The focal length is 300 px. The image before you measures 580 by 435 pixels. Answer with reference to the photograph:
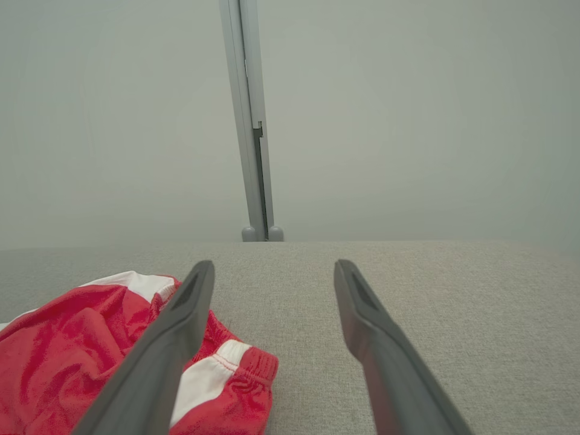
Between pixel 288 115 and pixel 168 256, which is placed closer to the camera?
pixel 168 256

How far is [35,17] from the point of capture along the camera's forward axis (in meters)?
0.62

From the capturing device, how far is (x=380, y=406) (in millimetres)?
66

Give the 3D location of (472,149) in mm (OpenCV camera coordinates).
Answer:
(394, -146, 678)

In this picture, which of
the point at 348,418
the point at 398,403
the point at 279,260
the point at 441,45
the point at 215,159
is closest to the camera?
the point at 398,403

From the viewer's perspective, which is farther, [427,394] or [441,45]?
[441,45]

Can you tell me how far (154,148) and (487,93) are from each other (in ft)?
2.43

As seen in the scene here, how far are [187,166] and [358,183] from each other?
1.389 feet

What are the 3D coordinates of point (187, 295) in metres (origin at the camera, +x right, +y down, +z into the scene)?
(-0.031, 0.023, 0.085)

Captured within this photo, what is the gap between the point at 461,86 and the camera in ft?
2.07

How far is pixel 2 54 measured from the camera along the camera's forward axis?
0.65 m

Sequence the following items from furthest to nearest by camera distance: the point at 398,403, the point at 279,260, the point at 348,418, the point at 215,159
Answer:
the point at 215,159 → the point at 279,260 → the point at 348,418 → the point at 398,403

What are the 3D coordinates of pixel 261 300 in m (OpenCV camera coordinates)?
(-0.031, 0.091, 0.320)

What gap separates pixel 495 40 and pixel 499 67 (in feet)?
0.16

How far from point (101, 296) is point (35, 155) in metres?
0.70

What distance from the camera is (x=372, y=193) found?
0.74m

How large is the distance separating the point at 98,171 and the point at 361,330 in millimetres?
877

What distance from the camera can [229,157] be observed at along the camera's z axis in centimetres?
72.7

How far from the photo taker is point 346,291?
0.297 ft

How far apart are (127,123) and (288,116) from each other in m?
0.39

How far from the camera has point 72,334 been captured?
268 mm

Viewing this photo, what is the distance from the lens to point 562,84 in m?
0.61
